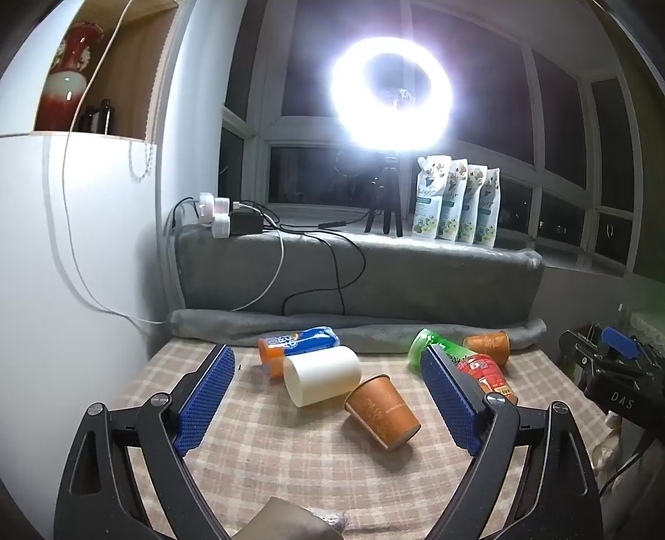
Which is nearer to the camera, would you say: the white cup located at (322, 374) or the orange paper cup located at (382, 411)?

the orange paper cup

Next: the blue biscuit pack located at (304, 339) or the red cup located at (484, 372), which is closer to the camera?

the red cup

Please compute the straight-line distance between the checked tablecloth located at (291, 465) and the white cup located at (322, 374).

about 12.8 centimeters

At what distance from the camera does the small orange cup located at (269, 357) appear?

about 35.2 centimeters

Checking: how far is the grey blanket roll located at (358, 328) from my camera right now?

about 46.3 centimeters

